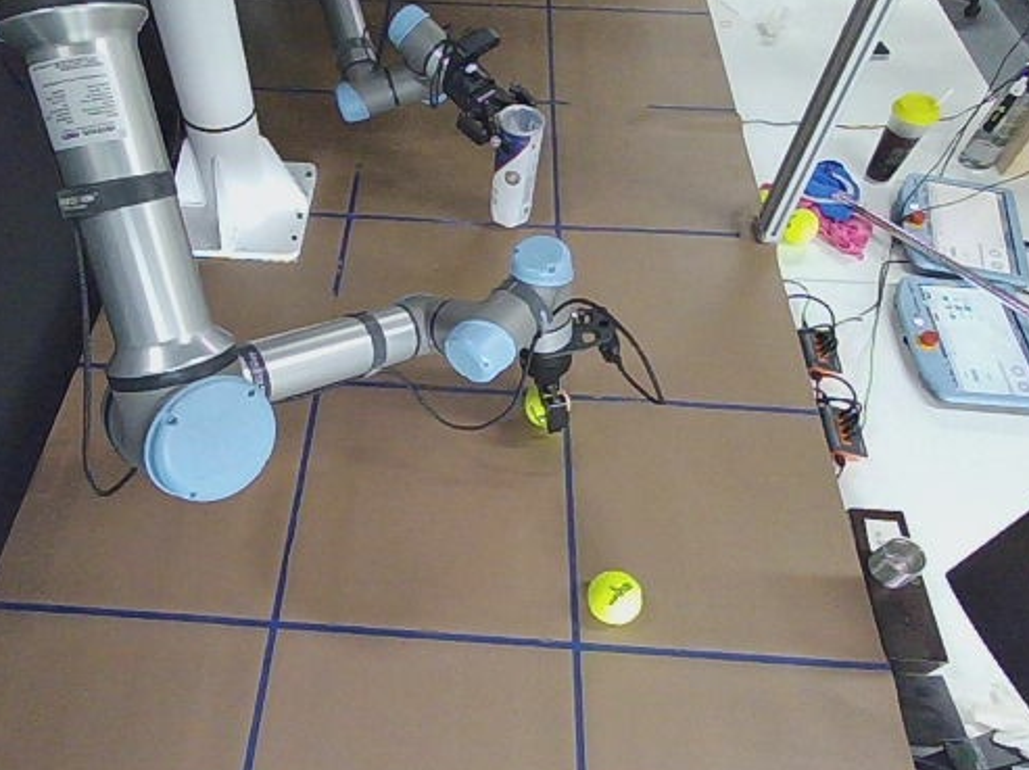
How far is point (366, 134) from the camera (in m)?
1.628
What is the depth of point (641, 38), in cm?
185.2
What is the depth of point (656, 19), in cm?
189.1
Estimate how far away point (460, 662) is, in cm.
99.4
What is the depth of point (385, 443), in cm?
118.3
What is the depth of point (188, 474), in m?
0.660
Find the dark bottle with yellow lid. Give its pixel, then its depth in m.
(911, 113), 1.560 m
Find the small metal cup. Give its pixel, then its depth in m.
(894, 564), 1.079 m
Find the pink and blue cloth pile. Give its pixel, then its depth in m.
(833, 190), 1.646 m
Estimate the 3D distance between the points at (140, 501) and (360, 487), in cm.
32.0
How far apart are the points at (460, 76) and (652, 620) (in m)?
0.925
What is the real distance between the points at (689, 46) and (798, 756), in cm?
157.3
